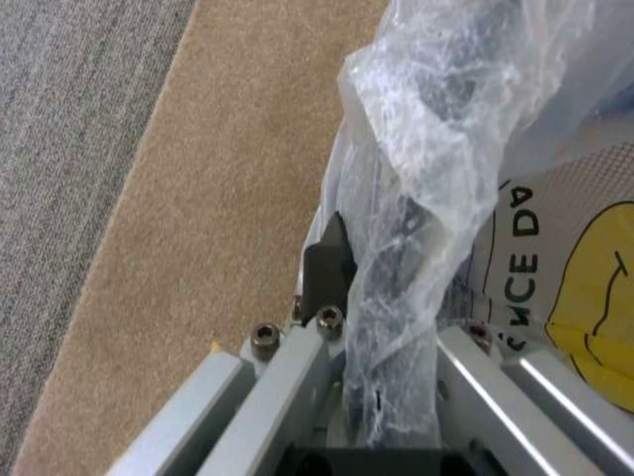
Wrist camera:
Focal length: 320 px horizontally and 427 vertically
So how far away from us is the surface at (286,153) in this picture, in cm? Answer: 38.5 centimetres
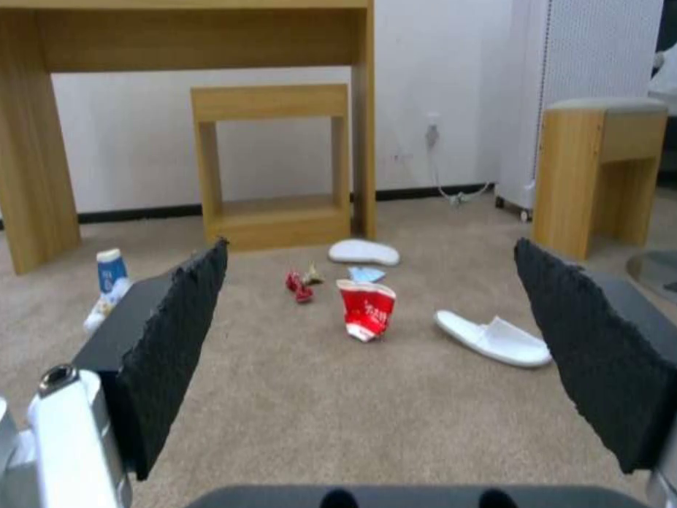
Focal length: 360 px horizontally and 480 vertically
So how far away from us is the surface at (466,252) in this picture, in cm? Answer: 135.3 centimetres
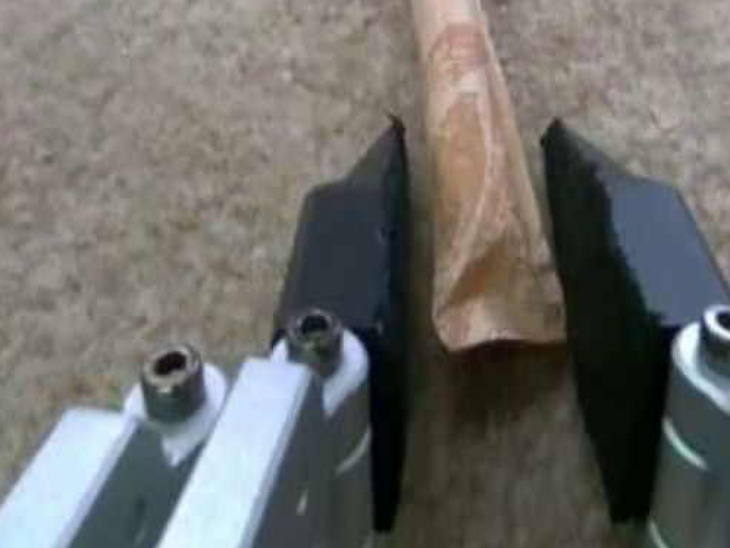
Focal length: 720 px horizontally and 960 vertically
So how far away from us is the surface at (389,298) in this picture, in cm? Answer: 8.5 centimetres
